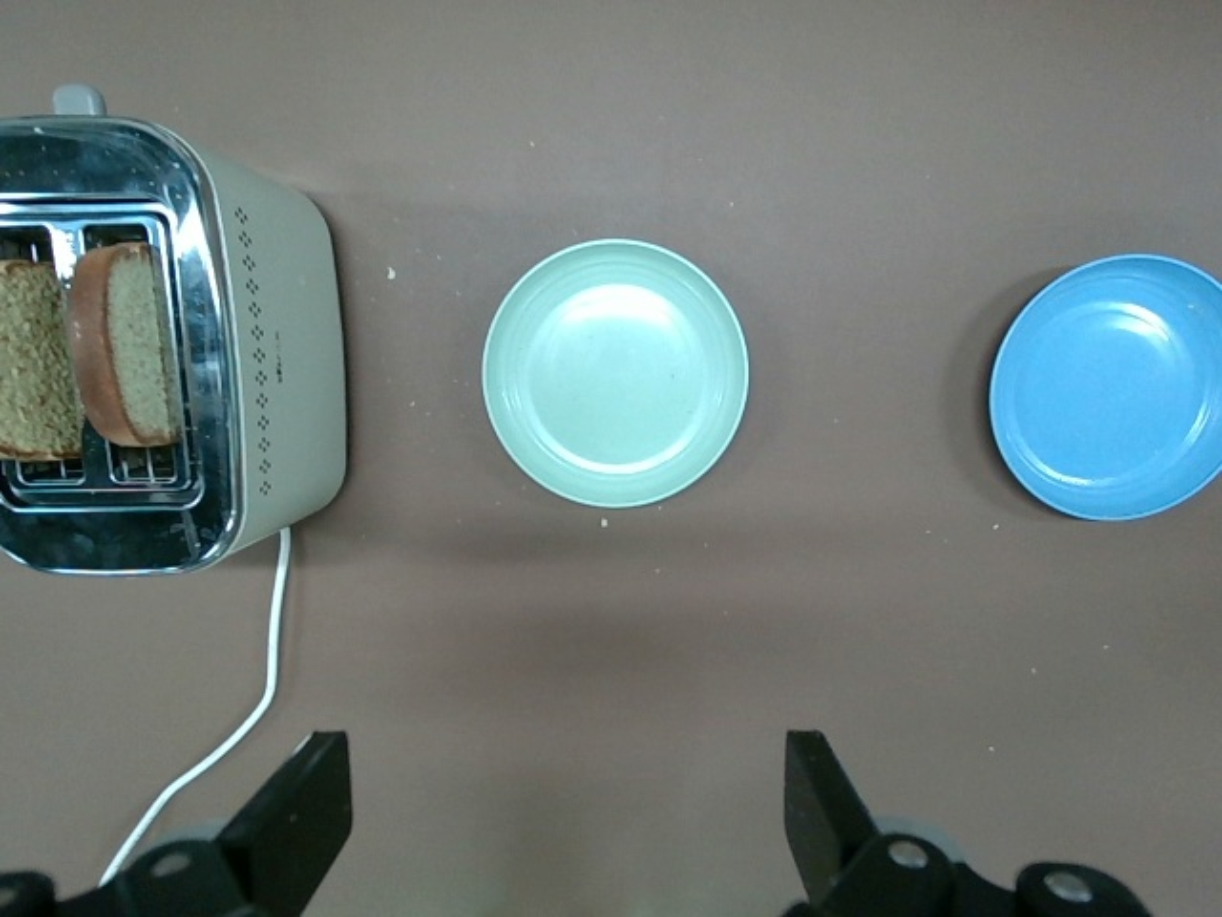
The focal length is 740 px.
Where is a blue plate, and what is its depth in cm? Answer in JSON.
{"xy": [1104, 396], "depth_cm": 55.6}
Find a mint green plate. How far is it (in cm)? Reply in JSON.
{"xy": [617, 348], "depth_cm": 56.4}
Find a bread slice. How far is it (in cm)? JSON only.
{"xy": [121, 335], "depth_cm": 36.3}
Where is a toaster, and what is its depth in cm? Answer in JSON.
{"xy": [90, 180], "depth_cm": 38.3}
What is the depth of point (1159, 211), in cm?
54.3
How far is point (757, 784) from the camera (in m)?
0.623
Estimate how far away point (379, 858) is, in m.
0.644
